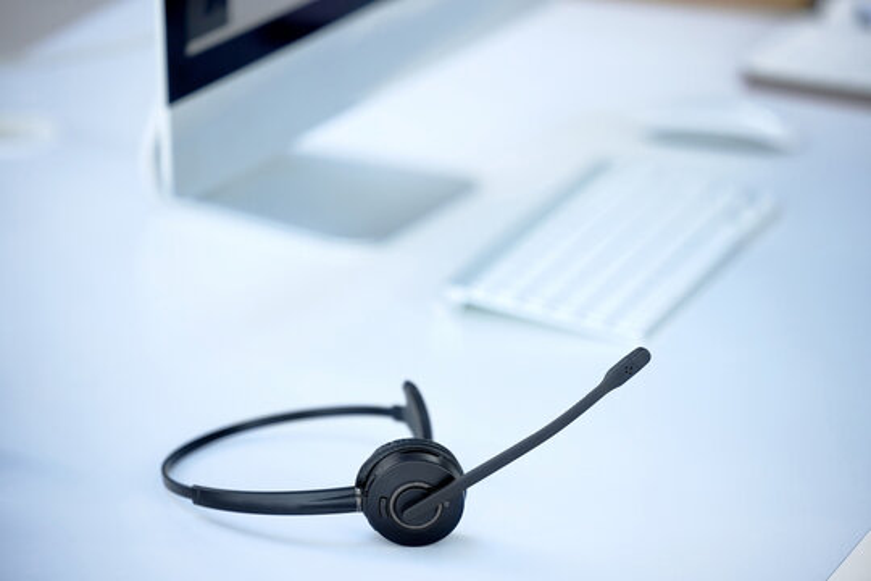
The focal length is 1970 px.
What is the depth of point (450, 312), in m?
1.33
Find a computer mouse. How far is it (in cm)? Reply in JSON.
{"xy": [720, 125], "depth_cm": 159.8}
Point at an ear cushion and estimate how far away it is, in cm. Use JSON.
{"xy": [402, 447], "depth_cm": 107.0}
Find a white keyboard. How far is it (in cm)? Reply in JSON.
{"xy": [613, 249], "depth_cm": 137.3}
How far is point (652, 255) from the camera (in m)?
1.37
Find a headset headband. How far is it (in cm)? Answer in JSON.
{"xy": [291, 497], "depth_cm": 108.9}
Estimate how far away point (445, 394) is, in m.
1.23
